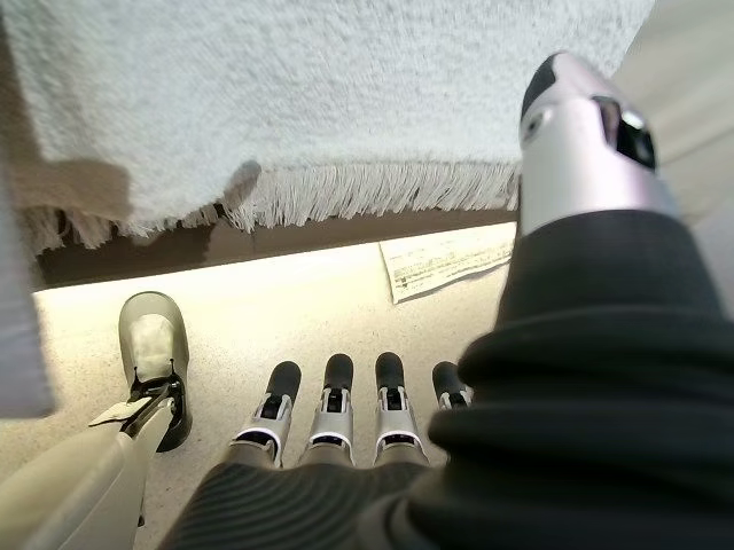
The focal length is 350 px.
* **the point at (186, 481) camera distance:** 46 centimeters
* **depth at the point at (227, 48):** 18 centimeters
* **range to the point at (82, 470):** 22 centimeters
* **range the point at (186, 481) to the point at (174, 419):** 11 centimeters
